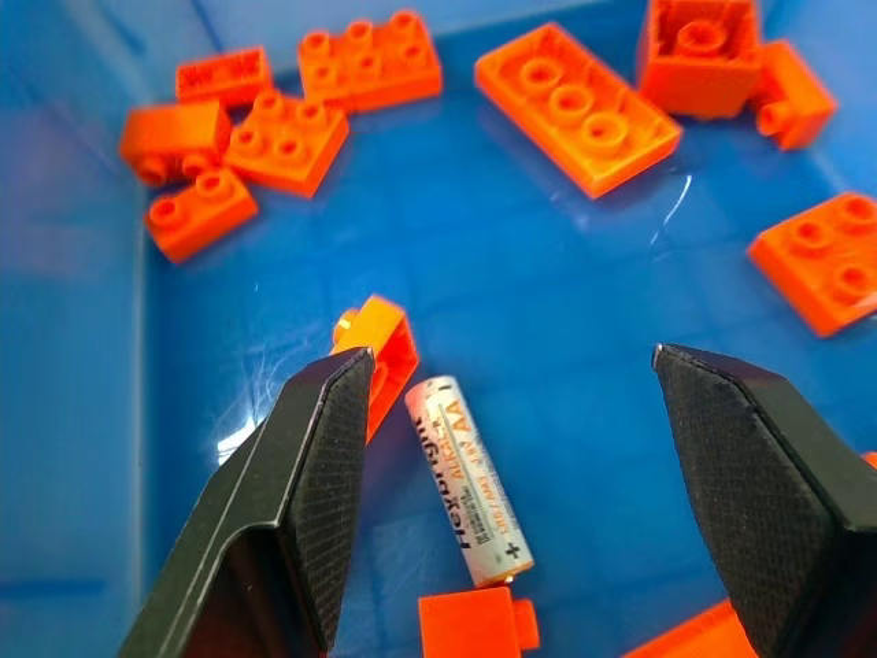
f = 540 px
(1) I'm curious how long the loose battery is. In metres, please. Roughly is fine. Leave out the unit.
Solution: 0.05
